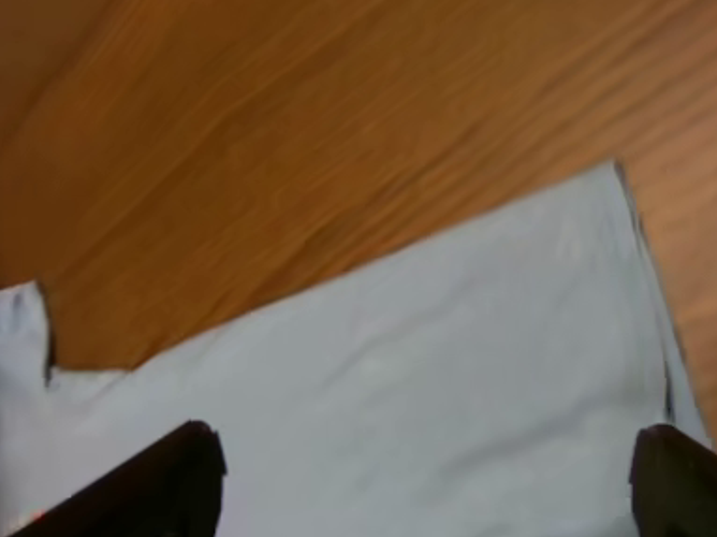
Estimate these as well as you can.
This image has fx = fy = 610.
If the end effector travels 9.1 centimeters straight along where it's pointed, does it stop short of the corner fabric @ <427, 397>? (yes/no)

Yes

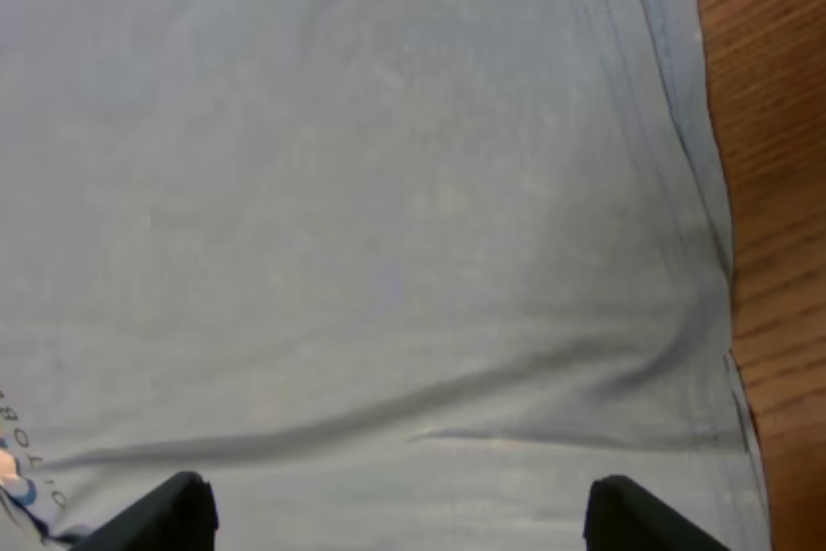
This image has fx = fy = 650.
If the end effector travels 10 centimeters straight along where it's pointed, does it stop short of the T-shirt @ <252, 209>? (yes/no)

Yes

